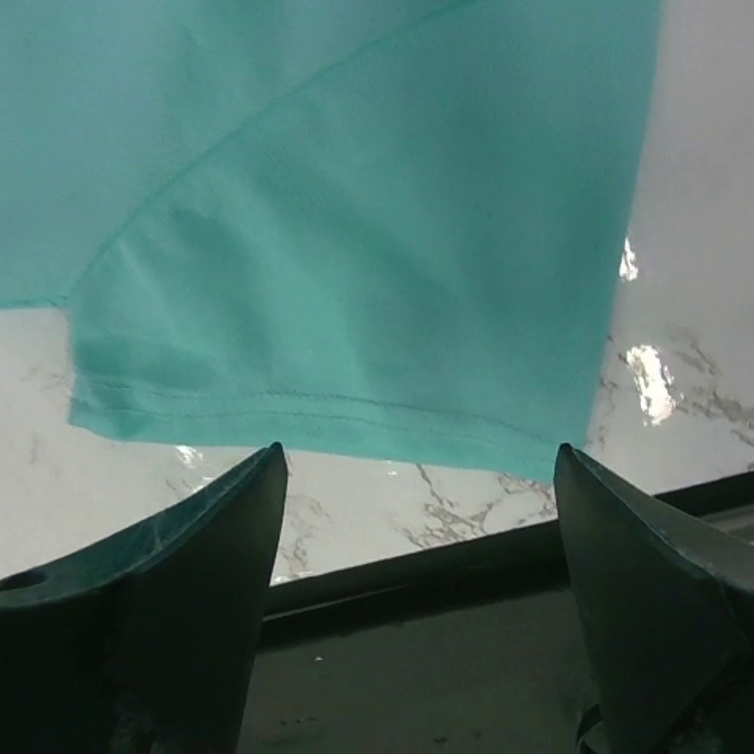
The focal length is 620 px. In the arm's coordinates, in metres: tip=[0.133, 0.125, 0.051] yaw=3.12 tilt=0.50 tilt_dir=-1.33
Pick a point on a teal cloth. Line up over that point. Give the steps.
Teal cloth: pixel (319, 223)
Where the gripper would land: (439, 390)
Error right in the image ~ -0.035 m
Error up in the image ~ 0.050 m
Image right, in the arm's axes = (cos(yaw), sin(yaw)) = (cos(3.12), sin(3.12)) = (-1.000, 0.022)
Image up, in the arm's axes = (-sin(yaw), cos(yaw)) = (-0.022, -1.000)
Move = error right * image right + error up * image up = -0.035 * (-1.000, 0.022) + 0.050 * (-0.022, -1.000) = (0.034, -0.051) m
Target = tip + move = (0.133, 0.125) + (0.034, -0.051) = (0.167, 0.074) m
Distance to move = sqrt(0.034**2 + (-0.051)**2) = 0.061 m
Lined up before moving (within 0.02 m)? 0.061 >= 0.02, so no
